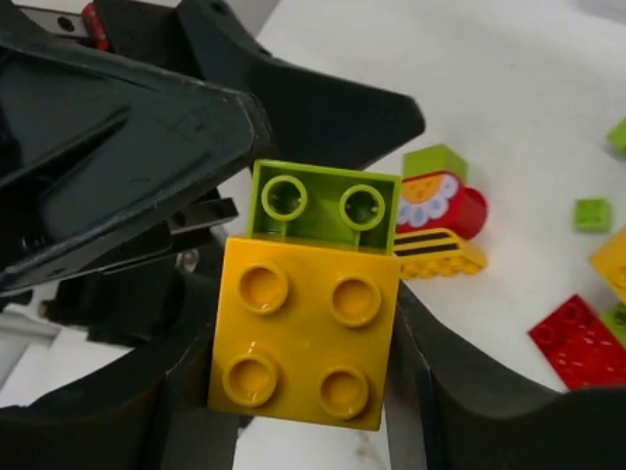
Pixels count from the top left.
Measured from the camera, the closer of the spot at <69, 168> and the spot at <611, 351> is the spot at <69, 168>.
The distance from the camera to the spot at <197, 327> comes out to 107 millimeters.
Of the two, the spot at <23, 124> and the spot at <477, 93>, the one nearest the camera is the spot at <23, 124>.
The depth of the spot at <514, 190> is 342 millimeters.
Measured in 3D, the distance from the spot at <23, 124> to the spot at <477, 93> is 313 millimeters.
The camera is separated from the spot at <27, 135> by 147 millimeters.
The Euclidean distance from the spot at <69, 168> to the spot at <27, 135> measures 17 millimeters.
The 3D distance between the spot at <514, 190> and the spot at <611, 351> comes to 127 millimeters.
